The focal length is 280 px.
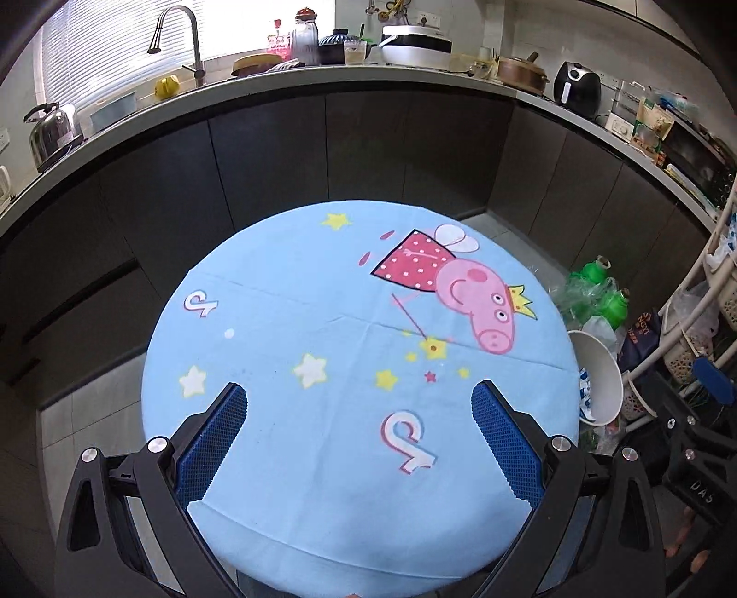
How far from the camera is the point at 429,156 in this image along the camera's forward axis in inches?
40.28

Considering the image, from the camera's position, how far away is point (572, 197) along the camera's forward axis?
3.280 feet

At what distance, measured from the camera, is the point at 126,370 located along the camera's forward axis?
2.736 ft

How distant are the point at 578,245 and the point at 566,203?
0.723 ft

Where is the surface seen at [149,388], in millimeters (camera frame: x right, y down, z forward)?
(-253, 95, 256)

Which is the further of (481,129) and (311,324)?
(481,129)

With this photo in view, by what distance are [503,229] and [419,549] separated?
163.9 cm

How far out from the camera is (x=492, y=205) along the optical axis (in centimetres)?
149.0

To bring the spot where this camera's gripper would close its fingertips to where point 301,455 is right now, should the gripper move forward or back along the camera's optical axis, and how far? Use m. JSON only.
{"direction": "forward", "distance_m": 0.101}

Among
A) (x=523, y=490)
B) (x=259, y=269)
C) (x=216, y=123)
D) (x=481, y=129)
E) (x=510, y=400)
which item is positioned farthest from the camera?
(x=481, y=129)

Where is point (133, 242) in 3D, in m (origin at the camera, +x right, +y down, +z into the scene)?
(-0.675, -0.197, 0.618)

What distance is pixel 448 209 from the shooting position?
1348mm

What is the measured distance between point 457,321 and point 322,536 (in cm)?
27.7

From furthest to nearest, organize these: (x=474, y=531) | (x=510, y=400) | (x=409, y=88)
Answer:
1. (x=409, y=88)
2. (x=510, y=400)
3. (x=474, y=531)

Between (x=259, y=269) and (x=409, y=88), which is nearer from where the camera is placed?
(x=259, y=269)

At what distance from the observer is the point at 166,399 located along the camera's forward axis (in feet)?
0.823

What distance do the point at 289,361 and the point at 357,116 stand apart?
0.814m

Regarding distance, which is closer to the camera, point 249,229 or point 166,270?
point 249,229

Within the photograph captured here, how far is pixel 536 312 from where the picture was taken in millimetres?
340

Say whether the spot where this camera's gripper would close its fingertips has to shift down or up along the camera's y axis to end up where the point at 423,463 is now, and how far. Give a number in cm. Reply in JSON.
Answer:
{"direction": "down", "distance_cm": 10.8}

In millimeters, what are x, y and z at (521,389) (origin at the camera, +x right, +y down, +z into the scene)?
(178, 90, 272)

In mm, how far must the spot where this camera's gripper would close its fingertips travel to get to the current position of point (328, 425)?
147

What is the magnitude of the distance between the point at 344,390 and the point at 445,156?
114.8cm

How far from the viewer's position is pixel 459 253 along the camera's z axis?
1.343 feet

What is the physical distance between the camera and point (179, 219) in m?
0.674

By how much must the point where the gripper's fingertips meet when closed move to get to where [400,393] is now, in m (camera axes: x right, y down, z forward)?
(0.039, 0.050, 0.144)

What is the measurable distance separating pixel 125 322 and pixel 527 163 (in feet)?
6.329
